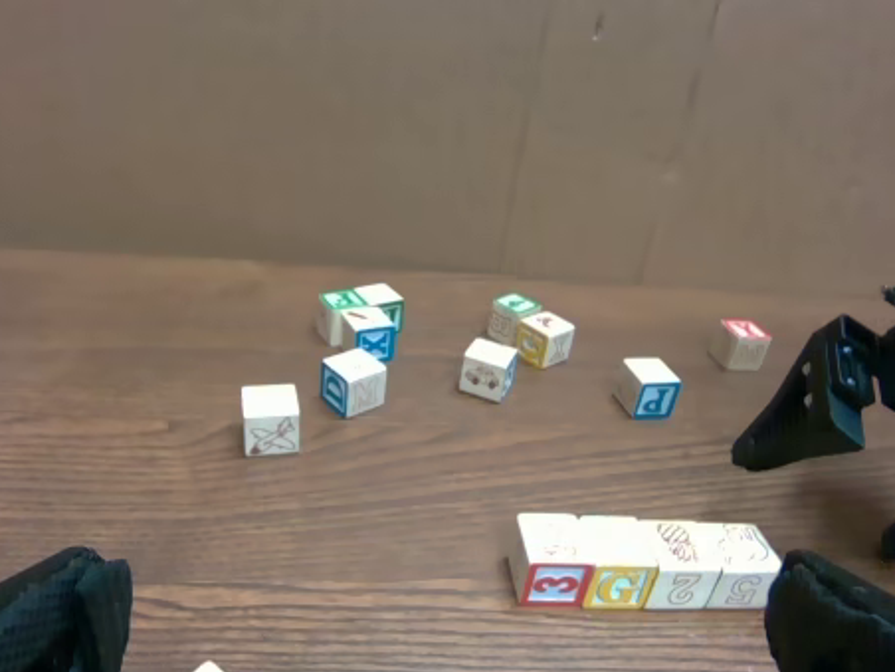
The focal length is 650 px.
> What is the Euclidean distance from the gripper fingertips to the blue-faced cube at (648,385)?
37.0 centimetres away.
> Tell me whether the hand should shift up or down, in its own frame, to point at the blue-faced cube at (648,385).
For pointing at the blue-faced cube at (648,385), the required vertical shift in the gripper's own frame is down.
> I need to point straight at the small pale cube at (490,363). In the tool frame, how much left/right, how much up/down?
Go 4.4 centimetres to the right and 12.1 centimetres down.
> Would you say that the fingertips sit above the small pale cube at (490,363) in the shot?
No.
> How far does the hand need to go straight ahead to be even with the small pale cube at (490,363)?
31.7 centimetres forward.
